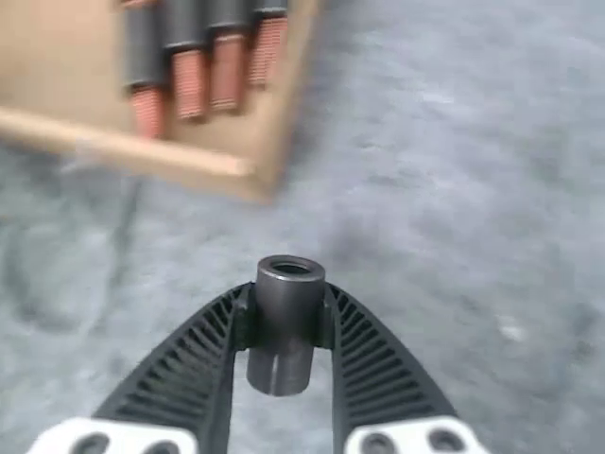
**wondering how long the dark sleeve seen at x=288, y=285 is
a. 40 millimeters
b. 9 millimeters
c. 4 millimeters
d. 19 millimeters**
a

**Before I do anything, I need to know how wide the dark sleeve seen at x=288, y=285 is. In millimetres, please.**
18 millimeters

